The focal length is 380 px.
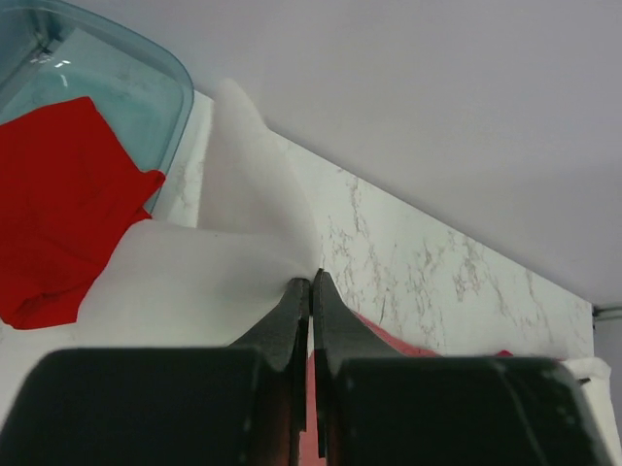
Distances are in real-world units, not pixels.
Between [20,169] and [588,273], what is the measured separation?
934 mm

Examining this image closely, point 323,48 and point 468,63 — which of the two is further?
point 323,48

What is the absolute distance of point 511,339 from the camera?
27.68 inches

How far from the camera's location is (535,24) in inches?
15.06

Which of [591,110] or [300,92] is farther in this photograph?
[300,92]

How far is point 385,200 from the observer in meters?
0.681

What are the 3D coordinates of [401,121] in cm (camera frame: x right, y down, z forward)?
(12.2, -16.1, 54.4)

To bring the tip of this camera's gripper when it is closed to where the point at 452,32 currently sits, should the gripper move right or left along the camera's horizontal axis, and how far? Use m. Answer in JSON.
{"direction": "right", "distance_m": 0.150}

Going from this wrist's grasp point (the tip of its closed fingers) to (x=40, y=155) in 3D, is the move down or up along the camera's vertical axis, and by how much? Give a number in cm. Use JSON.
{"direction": "up", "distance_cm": 10.2}

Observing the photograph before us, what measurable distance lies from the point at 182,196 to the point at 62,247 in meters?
0.172

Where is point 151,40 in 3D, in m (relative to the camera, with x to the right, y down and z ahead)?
(-0.234, -0.275, 0.533)

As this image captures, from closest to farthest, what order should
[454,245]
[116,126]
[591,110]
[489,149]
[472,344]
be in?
1. [591,110]
2. [116,126]
3. [489,149]
4. [472,344]
5. [454,245]

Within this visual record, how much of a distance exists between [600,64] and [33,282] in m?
0.618

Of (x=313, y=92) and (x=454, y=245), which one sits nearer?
(x=313, y=92)

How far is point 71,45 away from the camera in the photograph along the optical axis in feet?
1.671

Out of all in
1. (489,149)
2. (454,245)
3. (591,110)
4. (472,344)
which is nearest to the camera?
(591,110)

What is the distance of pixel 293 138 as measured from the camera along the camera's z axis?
0.635 m

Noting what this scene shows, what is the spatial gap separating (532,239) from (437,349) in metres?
0.283

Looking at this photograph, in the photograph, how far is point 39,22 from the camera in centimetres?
47.5

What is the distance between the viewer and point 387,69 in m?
0.474

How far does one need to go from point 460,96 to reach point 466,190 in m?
0.198

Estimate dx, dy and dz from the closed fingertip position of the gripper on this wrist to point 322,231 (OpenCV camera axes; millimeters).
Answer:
(11, -23, 457)

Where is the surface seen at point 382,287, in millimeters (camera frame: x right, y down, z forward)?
(107, 87, 620)

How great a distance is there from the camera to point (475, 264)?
2.380ft

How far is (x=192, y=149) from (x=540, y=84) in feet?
1.512

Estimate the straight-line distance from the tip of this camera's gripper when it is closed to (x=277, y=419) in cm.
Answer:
9.7

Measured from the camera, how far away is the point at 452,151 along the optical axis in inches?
22.36
